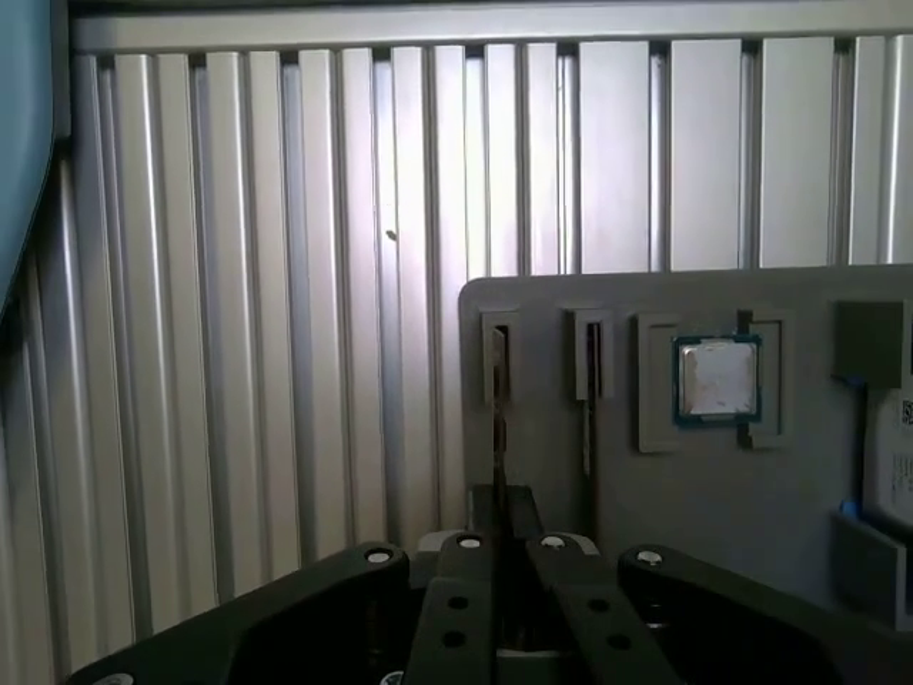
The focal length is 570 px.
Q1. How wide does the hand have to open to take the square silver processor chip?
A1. Just about 3.2 centimeters.

